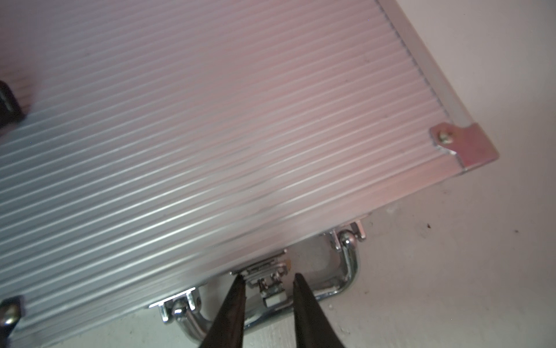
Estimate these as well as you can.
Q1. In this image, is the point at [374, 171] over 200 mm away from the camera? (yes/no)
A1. no

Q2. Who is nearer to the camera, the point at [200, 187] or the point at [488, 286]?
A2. In this photo, of the point at [200, 187] and the point at [488, 286], the one closer to the camera is the point at [200, 187].

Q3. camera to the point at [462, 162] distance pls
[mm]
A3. The camera sees the point at [462, 162] at a depth of 81 mm.

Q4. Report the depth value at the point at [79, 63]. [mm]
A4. The point at [79, 63] sits 92 mm from the camera.

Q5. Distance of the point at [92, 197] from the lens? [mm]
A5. Judging by eye, the point at [92, 197] is 77 mm from the camera.

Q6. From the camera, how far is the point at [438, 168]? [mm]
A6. The picture puts the point at [438, 168] at a depth of 81 mm.

